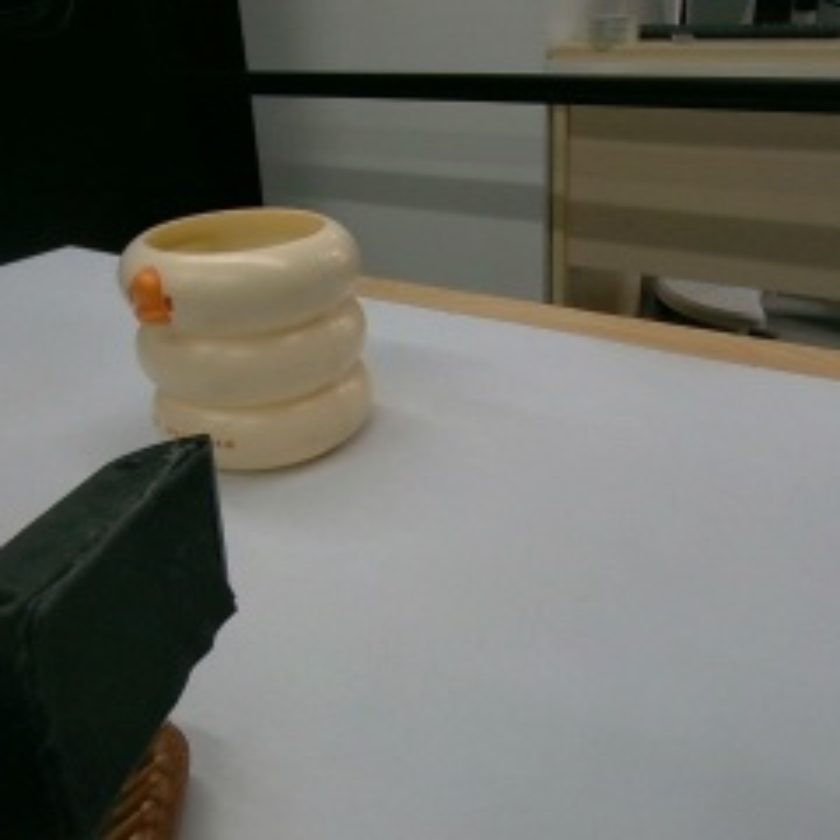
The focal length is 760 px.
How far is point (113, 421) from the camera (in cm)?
39.0
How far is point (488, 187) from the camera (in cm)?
158.3
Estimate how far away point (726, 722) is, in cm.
21.7
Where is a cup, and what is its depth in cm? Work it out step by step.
Location: (246, 334)
Endpoints: (139, 352), (365, 327)
Apparent size = √((365 - 139)² + (352 - 327)²) = 227 px
Actual size ≈ 9.7 cm
Depth = focal length × actual size / apparent size = 760 × 9.7 / 227 = 32.5 cm
